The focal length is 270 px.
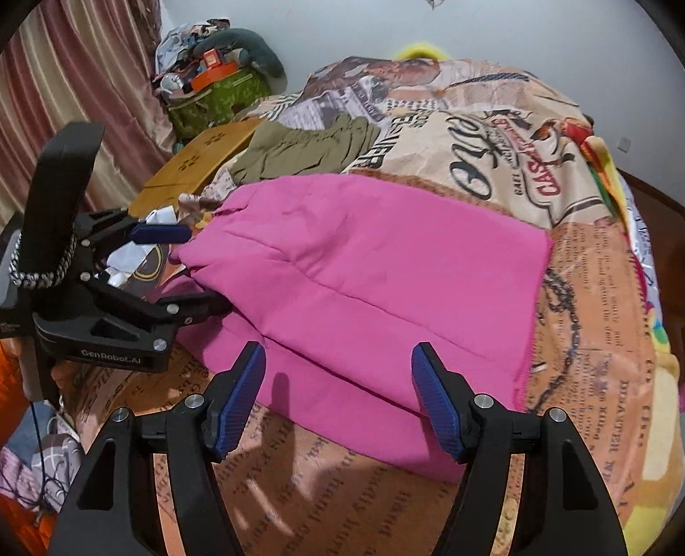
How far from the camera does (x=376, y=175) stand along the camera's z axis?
328 millimetres

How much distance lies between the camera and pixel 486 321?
16.0cm

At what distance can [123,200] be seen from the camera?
1189mm

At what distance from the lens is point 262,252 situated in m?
0.18

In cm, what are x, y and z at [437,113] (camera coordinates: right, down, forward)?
(16.9, -29.2, 39.9)

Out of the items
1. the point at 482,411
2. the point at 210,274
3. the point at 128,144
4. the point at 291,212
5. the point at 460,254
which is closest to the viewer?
the point at 482,411

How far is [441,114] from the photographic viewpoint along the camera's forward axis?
391 mm

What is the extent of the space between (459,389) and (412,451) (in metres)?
0.05

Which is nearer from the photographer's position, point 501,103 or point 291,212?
point 291,212

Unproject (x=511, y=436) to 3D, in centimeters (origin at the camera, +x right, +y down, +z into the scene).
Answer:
(4.8, 4.5, 5.6)

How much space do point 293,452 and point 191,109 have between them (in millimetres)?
1832

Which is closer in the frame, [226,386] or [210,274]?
[226,386]

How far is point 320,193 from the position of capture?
9.42 inches

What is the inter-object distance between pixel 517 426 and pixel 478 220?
0.19m

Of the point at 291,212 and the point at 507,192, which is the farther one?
the point at 507,192

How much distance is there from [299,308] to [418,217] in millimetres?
128

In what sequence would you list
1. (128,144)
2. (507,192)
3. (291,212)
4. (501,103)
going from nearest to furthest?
(291,212) → (507,192) → (501,103) → (128,144)

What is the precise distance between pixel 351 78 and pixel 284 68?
113.4 centimetres

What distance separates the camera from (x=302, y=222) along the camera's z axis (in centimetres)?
20.9

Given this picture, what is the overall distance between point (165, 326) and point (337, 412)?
99 millimetres

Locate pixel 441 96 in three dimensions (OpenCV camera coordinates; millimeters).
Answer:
(231, -420, 497)

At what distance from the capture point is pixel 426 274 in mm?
186

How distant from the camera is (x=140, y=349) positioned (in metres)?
0.10
